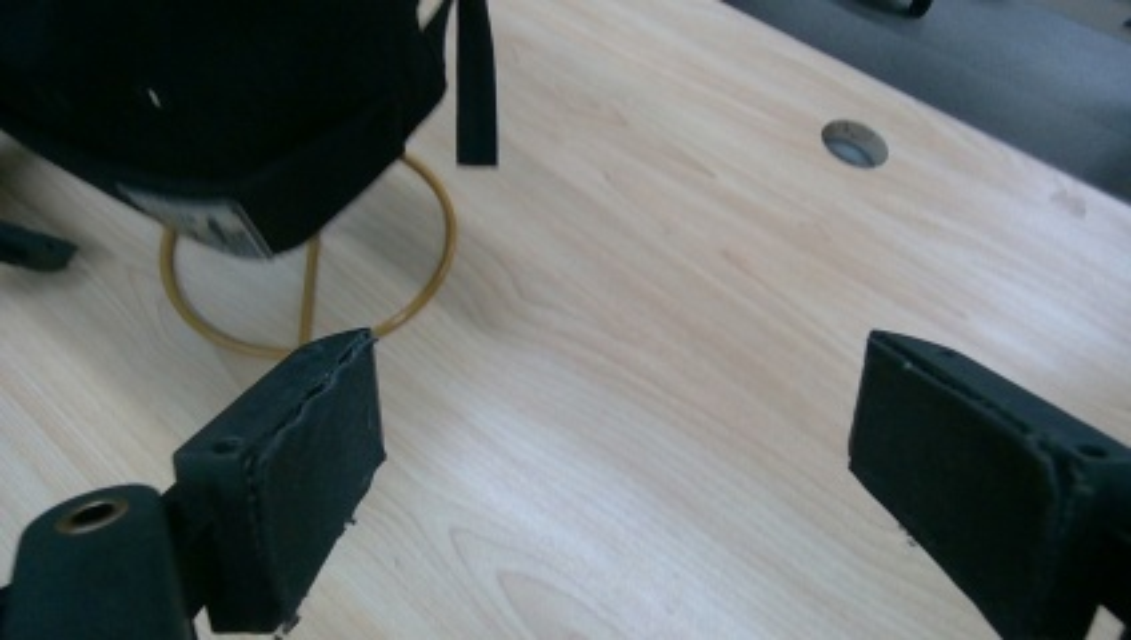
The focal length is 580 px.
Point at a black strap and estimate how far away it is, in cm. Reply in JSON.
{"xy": [476, 81], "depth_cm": 22.3}
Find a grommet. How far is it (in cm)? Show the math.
Pixel: (854, 142)
Endpoints: (827, 123), (882, 164)
Apparent size = sqrt((882 - 827)**2 + (164 - 123)**2) = 69 px
Physical size ~ 5.0 cm
Distance from the camera = focal length * physical size / apparent size = 580 * 5.0 / 69 = 42.0 cm
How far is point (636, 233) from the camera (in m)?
0.36
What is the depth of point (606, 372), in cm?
30.6
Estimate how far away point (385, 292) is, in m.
0.32
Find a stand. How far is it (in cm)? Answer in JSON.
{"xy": [310, 286], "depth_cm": 31.3}
